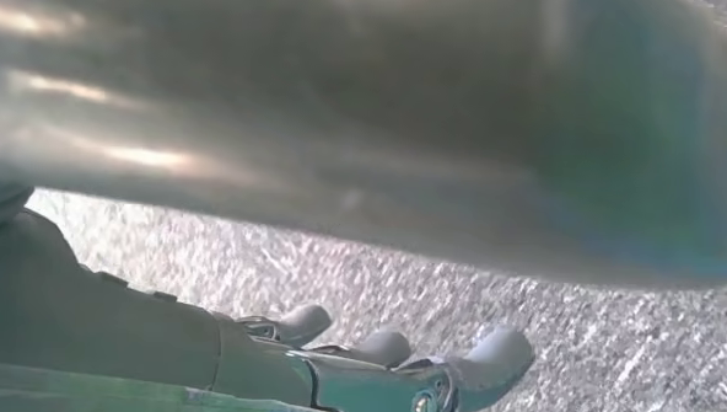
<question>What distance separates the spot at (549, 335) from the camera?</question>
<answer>37.2 cm</answer>
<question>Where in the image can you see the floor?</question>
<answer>(606, 400)</answer>
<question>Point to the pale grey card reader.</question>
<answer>no pale grey card reader visible</answer>
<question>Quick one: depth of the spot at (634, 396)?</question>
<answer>34.2 cm</answer>
